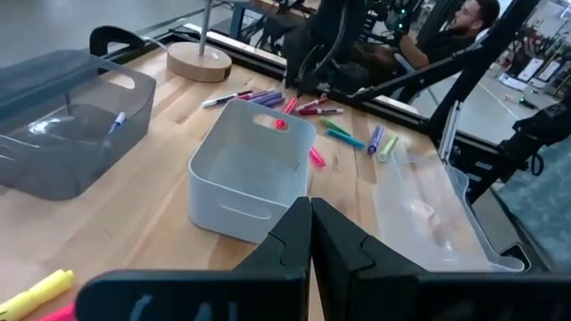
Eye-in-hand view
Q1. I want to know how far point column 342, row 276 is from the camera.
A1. 2.7 inches

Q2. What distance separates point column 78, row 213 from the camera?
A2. 12.0 inches

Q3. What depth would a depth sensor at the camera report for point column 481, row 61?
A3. 25.8 inches

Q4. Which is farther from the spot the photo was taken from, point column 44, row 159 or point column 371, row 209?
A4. point column 371, row 209

